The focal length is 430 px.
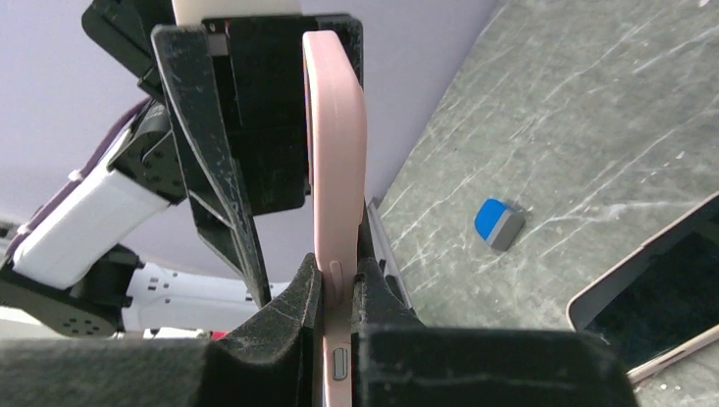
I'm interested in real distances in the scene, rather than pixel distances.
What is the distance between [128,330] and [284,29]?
1.340ft

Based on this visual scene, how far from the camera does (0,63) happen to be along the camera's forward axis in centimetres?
62.8

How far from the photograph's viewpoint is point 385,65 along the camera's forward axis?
67.4cm

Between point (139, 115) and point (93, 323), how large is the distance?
0.767 feet

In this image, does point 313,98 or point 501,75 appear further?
point 501,75

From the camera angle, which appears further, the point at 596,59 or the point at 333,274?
the point at 596,59

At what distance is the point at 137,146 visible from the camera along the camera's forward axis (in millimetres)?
299

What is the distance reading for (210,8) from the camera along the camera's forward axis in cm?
18.4

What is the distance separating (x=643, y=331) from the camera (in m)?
0.29

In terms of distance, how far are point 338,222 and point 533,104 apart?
17.53 inches

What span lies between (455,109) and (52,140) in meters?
0.65

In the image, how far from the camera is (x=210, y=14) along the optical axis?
0.605 feet

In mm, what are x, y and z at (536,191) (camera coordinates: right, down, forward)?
(184, -12, 441)

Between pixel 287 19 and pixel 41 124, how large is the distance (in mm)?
686

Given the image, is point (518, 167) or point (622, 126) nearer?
point (622, 126)

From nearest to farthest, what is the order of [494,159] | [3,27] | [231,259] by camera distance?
[231,259]
[494,159]
[3,27]

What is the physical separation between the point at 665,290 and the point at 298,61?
28.3 cm

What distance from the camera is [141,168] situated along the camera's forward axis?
310mm

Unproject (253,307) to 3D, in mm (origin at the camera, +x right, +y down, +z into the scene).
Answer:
(-123, 120, 491)

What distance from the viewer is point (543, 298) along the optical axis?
38.9cm

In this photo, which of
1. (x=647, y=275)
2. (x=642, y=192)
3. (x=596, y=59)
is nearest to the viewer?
(x=647, y=275)

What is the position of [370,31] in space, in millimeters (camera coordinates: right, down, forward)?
(16, -259, 647)

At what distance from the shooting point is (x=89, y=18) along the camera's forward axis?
0.25 meters
